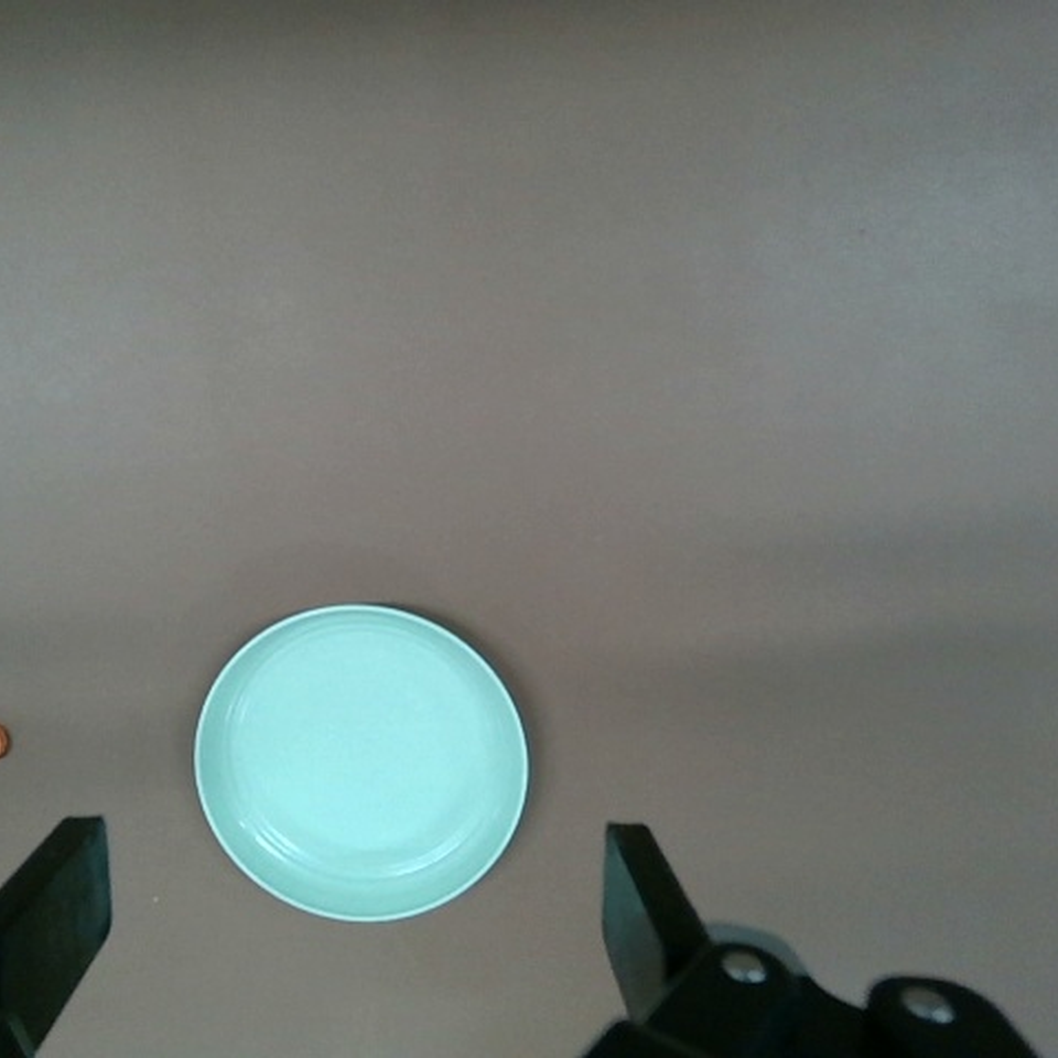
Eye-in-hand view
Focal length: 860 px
30 cm of clearance, enough for the plate? yes
